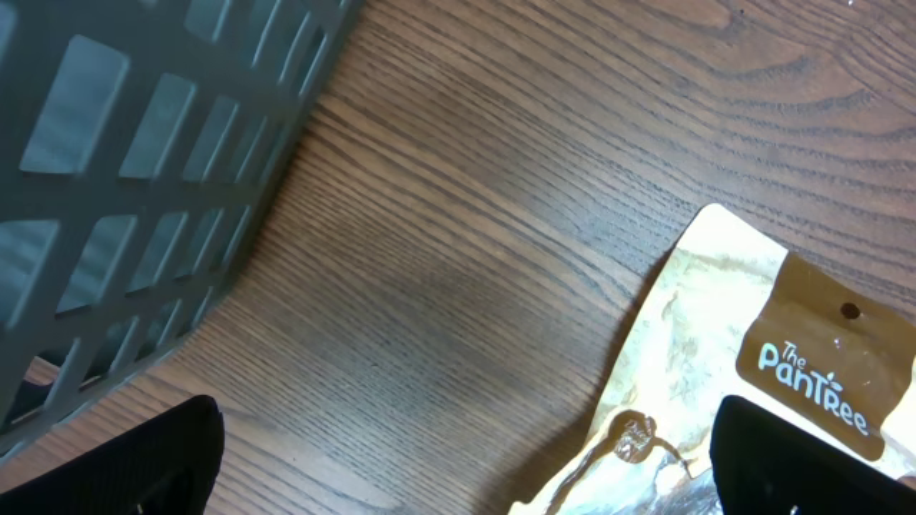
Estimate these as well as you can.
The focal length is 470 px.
Lining my fingers up with the packet at (752, 329) takes a sideways move of 4.9 inches right.
Only counting the approach direction, the packet at (752, 329) is forward of the fingertip plane by 3.7 inches.
